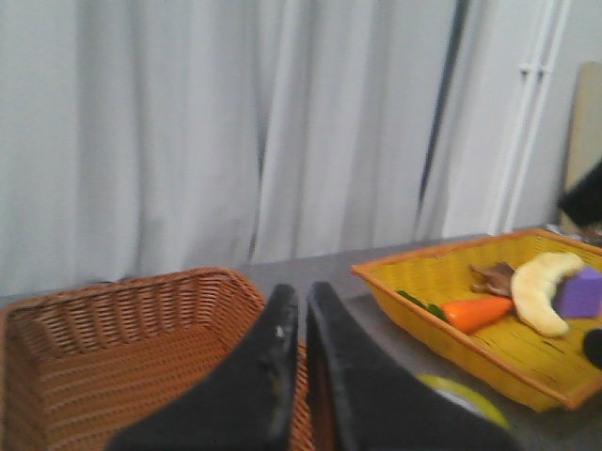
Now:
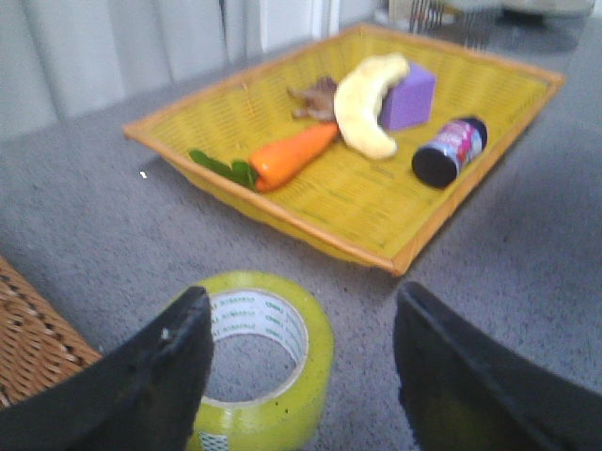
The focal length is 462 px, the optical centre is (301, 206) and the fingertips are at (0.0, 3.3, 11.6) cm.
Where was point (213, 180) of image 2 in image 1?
[418, 311]
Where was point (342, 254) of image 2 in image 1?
[522, 388]
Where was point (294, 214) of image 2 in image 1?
[483, 346]
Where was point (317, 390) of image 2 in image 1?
out of view
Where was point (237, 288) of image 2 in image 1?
[438, 387]
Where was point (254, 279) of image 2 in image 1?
[450, 385]
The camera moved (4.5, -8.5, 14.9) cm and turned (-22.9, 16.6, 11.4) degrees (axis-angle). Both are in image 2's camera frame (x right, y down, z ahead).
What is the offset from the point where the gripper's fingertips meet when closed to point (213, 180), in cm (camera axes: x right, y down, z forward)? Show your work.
In image 1: (418, 311)
Lens distortion: small
With the camera's turn undone = (418, 311) rotated by (22.9, -16.6, -11.4) degrees = (280, 112)
Shift in y = 112 - 180 = -68 px
Pixels from centre = 112 - 206 = -94 px
Depth = (focal length * move down - pixels from centre * move ahead) / shift = (462 * (-8.5) - (-94) * 14.9) / (-68) = (-3927 - (-1400.6)) / (-68) = -2526.4 / (-68) = 37.2 cm
Right of the camera = (x - centre x) * depth / focal length = (213 - 301) * 37.2 / 462 = -7.1 cm
Down from the camera = (y - centre y) * depth / focal length = (180 - 206) * 37.2 / 462 = -2.1 cm
Offset = (right, down, depth) - fingertips = (-7.1, -2.1, 37.2) - (0.0, 3.3, 11.6) = (-7.1, -5.4, 25.6) cm
Between the fingers? no
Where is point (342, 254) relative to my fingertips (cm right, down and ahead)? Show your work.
In image 1: (522, 388)
Lens distortion: small
With the camera's turn undone = (522, 388) rotated by (22.9, -16.6, -11.4) degrees = (376, 160)
Shift in y = 160 - 254 = -94 px
Pixels from centre = 160 - 206 = -46 px
Depth = (focal length * move down - pixels from centre * move ahead) / shift = (462 * (-8.5) - (-46) * 14.9) / (-94) = (-3927 - (-685.4)) / (-94) = -3241.6 / (-94) = 34.5 cm
Right of the camera = (x - centre x) * depth / focal length = (342 - 301) * 34.5 / 462 = 3.1 cm
Down from the camera = (y - centre y) * depth / focal length = (254 - 206) * 34.5 / 462 = 3.6 cm
Offset = (right, down, depth) - fingertips = (3.1, 3.6, 34.5) - (0.0, 3.3, 11.6) = (3.1, 0.3, 22.9) cm
Between the fingers? no
